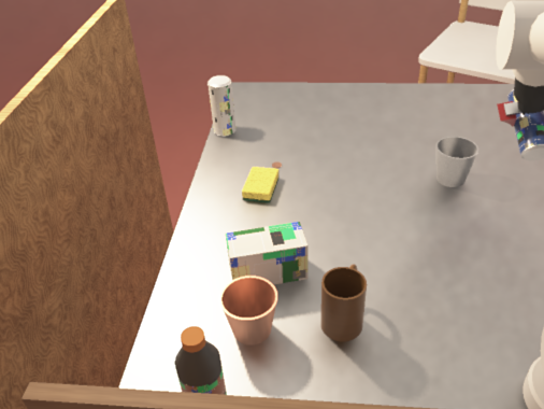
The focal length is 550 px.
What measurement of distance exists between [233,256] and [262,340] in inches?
5.49

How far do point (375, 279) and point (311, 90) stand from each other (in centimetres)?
69.9

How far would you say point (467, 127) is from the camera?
4.253ft

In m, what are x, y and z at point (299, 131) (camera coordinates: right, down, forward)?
(0.065, -0.173, 1.313)

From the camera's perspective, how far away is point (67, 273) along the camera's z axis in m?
1.150

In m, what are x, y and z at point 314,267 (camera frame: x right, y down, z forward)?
(0.074, 0.110, 0.956)

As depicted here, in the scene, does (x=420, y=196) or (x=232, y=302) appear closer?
(x=232, y=302)

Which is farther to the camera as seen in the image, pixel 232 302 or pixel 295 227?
pixel 295 227

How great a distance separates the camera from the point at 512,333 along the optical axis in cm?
82.8

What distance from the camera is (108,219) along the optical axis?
53.42 inches

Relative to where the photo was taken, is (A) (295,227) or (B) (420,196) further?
(B) (420,196)

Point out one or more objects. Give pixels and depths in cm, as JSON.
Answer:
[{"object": "mug", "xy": [343, 311], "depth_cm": 78.6}, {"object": "bottle", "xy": [199, 364], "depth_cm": 65.9}, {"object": "cup", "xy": [454, 167], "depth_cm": 107.9}, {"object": "can", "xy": [532, 135], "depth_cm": 95.7}]

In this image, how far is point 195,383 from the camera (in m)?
0.667

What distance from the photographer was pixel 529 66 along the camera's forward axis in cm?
79.0

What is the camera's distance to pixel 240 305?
33.81 inches

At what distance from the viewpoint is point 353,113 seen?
137.0cm

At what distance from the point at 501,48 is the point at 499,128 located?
0.508 meters

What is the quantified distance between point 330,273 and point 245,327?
14.9 cm
